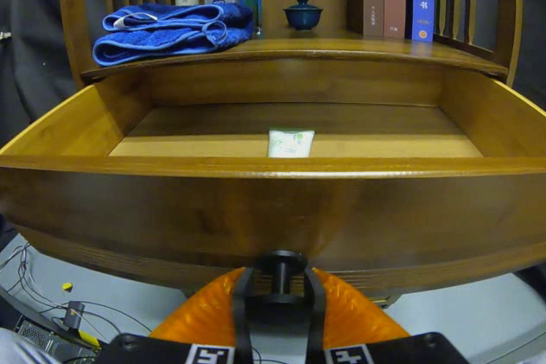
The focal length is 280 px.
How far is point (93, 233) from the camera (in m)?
0.15
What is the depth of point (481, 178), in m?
0.11
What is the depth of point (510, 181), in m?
0.11
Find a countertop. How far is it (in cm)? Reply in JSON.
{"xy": [328, 47], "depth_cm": 27.2}
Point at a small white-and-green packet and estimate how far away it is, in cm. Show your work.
Position in the image: (290, 143)
Edges: (268, 143), (312, 143)
Size in pixels = 312 - 268 = 44 px
True size ≈ 4.7 cm
Distance from the camera = focal length × true size / size in pixels = 280 × 4.7 / 44 = 29.9 cm
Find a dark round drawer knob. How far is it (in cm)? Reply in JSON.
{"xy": [281, 265], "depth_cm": 13.7}
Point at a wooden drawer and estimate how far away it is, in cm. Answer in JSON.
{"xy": [294, 203], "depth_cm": 12.3}
